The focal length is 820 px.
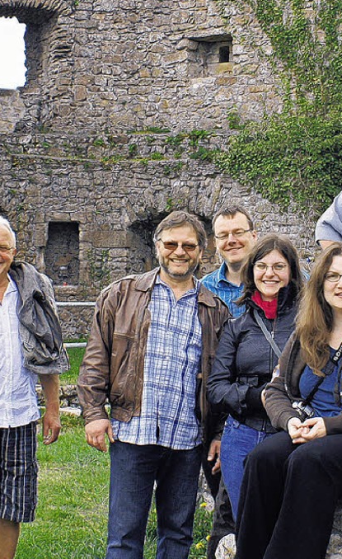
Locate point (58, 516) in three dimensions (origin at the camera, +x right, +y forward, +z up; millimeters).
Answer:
(-777, 5780, -1637)

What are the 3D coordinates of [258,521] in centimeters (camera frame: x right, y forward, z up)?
(35, 337, -97)

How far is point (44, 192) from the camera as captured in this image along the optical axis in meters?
13.4

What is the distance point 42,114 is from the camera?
14.9 meters

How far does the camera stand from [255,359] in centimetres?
386

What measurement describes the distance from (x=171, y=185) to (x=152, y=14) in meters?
3.67

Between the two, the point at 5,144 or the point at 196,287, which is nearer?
the point at 196,287

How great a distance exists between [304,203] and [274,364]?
9.02 meters

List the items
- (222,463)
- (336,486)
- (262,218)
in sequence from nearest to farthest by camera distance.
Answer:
(336,486) → (222,463) → (262,218)

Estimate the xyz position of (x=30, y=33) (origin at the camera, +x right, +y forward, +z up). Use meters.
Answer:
(-2.71, 15.50, 4.73)

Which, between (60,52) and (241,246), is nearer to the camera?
(241,246)

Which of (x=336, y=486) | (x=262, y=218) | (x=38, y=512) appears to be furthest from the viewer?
(x=262, y=218)

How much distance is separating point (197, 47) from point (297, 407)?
12.2 metres

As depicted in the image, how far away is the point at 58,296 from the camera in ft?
44.4

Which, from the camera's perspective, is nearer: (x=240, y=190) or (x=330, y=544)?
(x=330, y=544)

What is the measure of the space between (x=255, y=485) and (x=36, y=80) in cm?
1312

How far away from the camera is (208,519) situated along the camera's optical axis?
18.3ft

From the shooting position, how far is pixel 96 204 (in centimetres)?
1358

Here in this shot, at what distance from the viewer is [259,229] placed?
513 inches

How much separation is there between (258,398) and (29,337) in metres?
1.18

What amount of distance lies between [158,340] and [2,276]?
868 mm

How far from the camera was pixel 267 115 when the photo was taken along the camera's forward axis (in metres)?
13.8

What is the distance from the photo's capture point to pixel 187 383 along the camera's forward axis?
4.02m
